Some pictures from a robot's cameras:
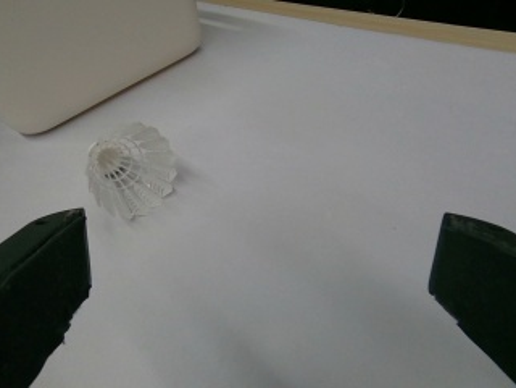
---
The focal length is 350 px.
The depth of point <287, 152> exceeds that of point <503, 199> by five centimetres.
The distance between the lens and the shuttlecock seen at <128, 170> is twenty-six centimetres.
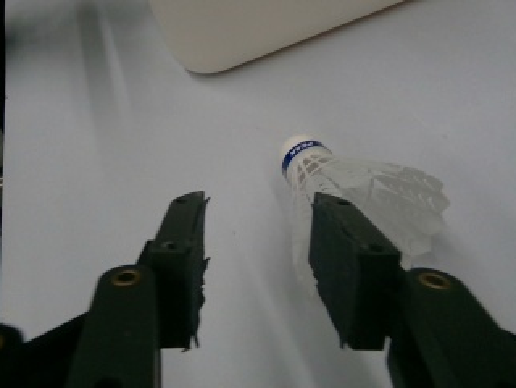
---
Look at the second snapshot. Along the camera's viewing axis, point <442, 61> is twenty-three centimetres out.
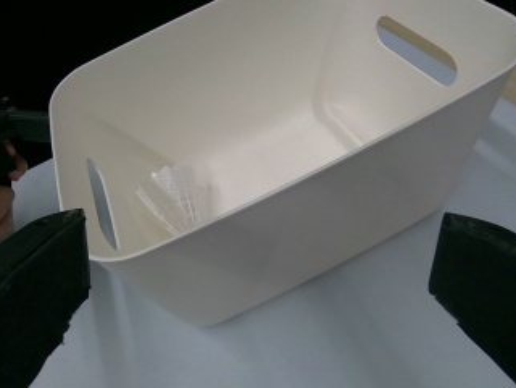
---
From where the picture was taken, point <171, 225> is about twenty-nine centimetres away.
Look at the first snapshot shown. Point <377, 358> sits sixteen centimetres from the camera.
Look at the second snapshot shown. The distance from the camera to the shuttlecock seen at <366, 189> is thirteen centimetres.
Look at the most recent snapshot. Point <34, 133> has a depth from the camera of twenty-five centimetres.
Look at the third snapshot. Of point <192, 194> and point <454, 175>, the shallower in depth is point <454, 175>.
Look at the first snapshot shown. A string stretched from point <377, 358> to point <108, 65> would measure thirty-four centimetres.
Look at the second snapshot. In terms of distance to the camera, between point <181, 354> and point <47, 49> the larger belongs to point <47, 49>.
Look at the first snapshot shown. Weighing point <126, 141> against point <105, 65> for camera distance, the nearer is point <126, 141>.
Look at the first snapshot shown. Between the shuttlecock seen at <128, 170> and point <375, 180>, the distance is eighteen centimetres.
